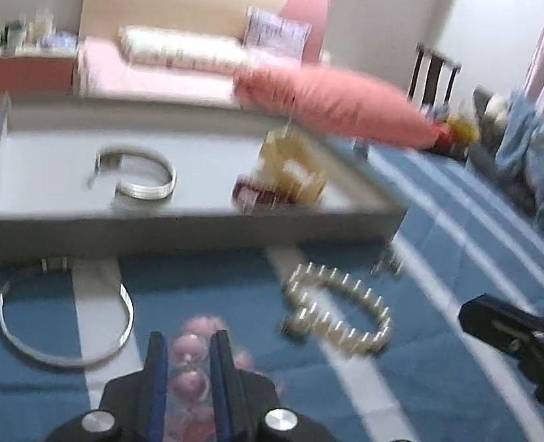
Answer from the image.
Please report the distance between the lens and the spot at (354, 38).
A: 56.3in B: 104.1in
B
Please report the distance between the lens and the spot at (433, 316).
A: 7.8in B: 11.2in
B
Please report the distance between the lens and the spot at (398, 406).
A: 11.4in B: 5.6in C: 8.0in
C
